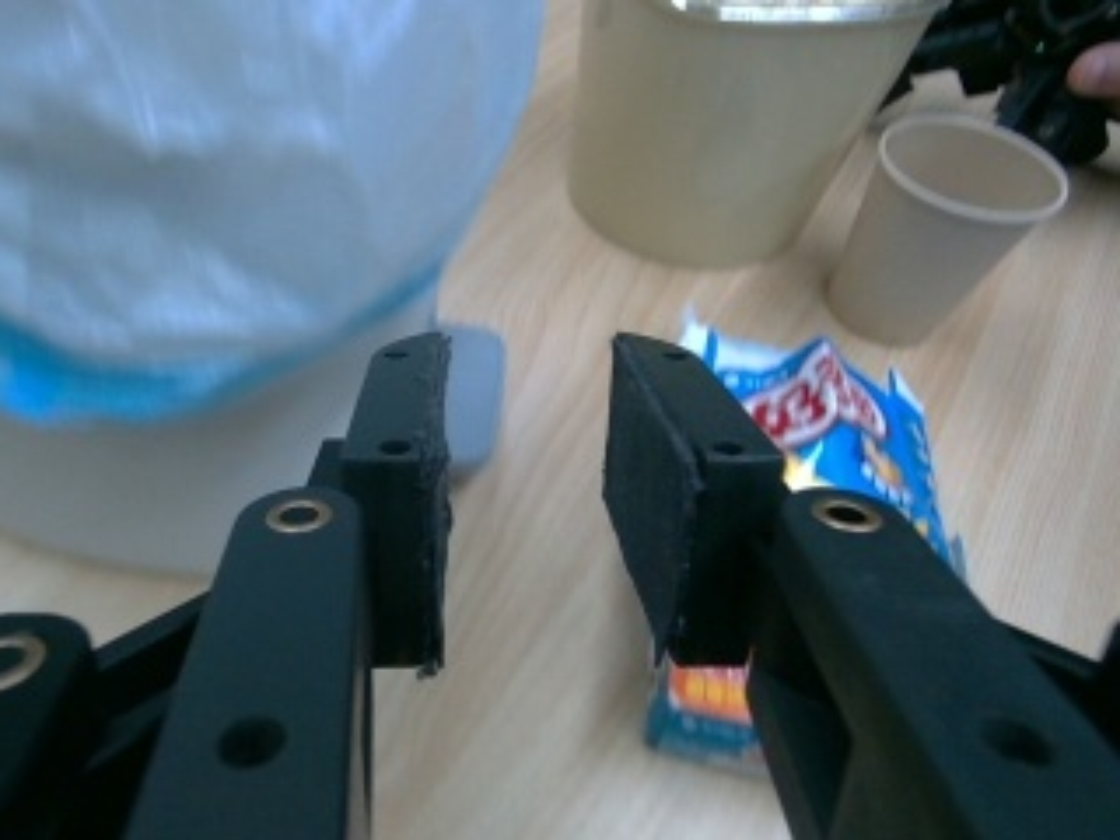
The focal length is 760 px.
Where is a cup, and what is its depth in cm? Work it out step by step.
Pixel: (967, 183)
Edge pixels: (875, 166), (982, 277)
Span in the image = sqrt((982 - 875)^2 + (277 - 166)^2) = 154 px
Real span ≈ 6.5 cm
Distance = focal length * real span / span in the image = 760 * 6.5 / 154 = 32.1 cm
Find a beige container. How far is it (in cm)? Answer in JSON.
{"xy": [729, 89], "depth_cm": 30.7}
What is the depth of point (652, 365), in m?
0.108
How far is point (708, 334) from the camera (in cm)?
32.1
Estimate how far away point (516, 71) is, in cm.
18.0
